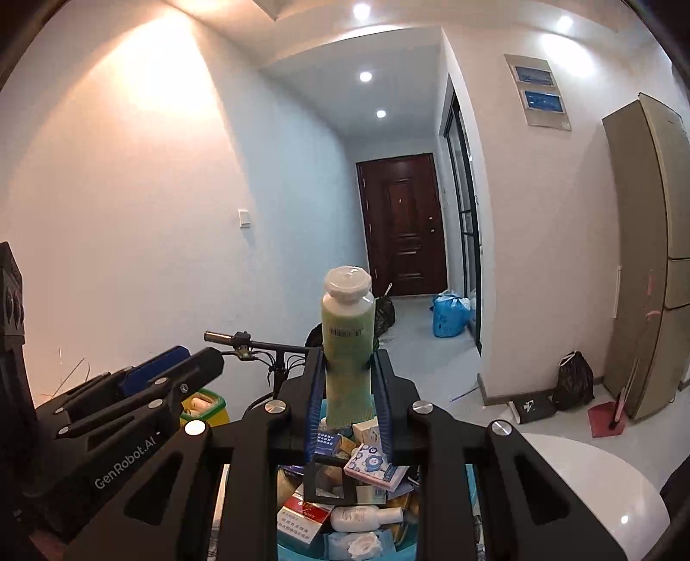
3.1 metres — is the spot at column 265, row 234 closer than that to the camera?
Yep
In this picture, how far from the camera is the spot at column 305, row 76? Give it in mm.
1602 millimetres
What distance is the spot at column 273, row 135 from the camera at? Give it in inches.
60.8 inches
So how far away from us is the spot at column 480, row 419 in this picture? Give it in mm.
1271 millimetres
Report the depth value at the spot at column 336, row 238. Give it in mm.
2690 millimetres
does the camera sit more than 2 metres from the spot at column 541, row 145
Nope
